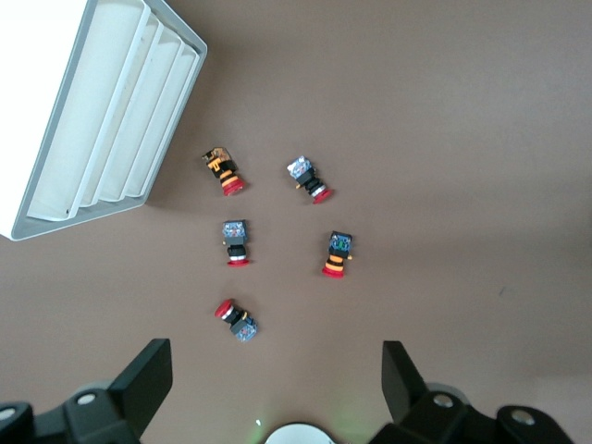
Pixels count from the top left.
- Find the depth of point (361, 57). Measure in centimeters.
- 57.0 cm
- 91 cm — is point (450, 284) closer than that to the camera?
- yes
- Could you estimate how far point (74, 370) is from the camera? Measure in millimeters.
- 699 mm
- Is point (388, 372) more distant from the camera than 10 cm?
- yes
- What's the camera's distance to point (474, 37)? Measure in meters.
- 0.557 m
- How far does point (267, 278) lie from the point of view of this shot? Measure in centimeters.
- 64.7 cm
